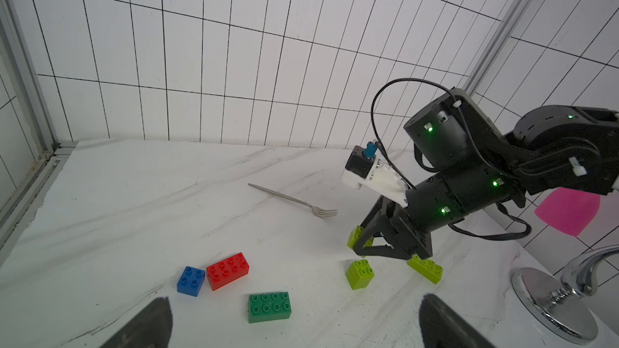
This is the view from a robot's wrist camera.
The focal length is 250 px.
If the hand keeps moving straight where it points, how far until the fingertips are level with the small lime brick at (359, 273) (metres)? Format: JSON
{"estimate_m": 0.246}
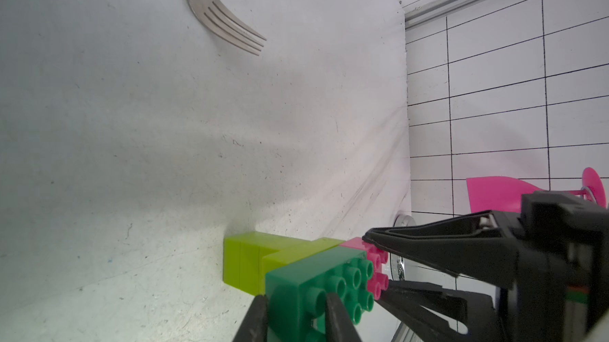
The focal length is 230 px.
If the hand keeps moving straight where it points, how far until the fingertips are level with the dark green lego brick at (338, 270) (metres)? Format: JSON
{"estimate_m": 0.015}
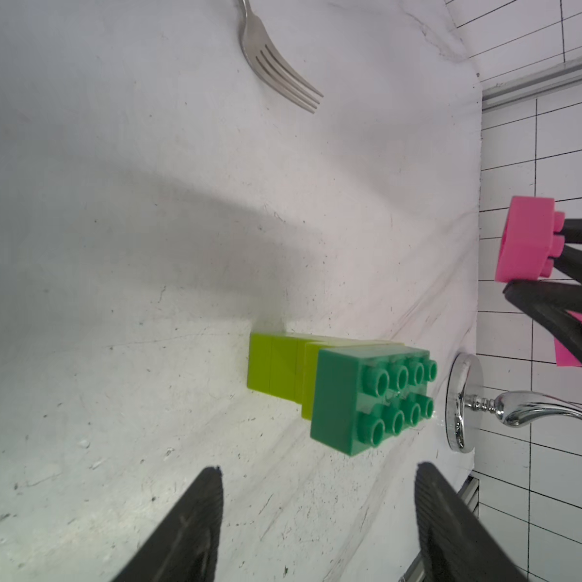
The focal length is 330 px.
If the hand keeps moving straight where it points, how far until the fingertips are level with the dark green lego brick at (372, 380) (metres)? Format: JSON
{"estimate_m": 0.029}
